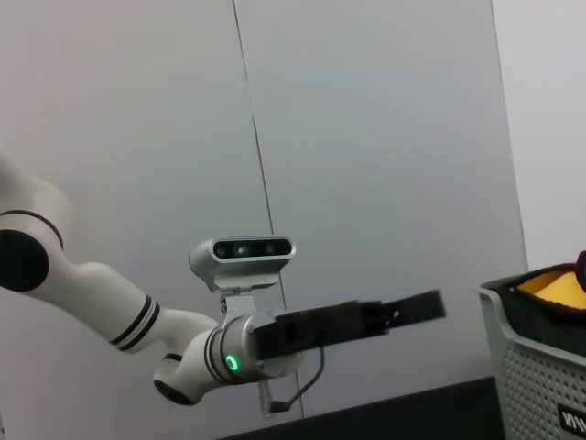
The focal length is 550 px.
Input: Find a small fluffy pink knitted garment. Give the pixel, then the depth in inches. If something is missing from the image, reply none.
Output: none
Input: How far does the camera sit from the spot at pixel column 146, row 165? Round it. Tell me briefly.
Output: Somewhere near 32 inches.
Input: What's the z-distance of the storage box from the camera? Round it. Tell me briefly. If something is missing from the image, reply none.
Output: Estimated at 19 inches.
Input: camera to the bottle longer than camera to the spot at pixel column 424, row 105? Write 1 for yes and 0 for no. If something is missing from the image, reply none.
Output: none
